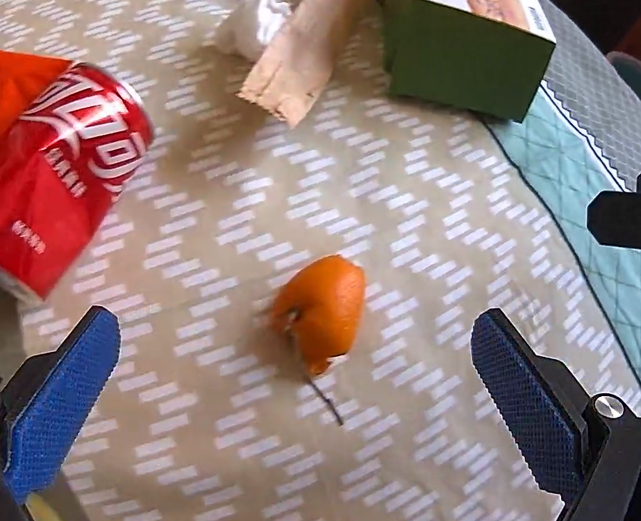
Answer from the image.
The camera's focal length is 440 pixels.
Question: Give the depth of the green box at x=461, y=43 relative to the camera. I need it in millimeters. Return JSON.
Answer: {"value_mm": 214}

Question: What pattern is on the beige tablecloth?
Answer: It has rows of short white dashes in a repeating, woven-looking pattern.

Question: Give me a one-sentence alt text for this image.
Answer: An open gripper with blue pads reaches toward a small orange fruit with a stem on a patterned beige cloth, with a red can and a green box nearby.

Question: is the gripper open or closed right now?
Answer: Open, holding nothing

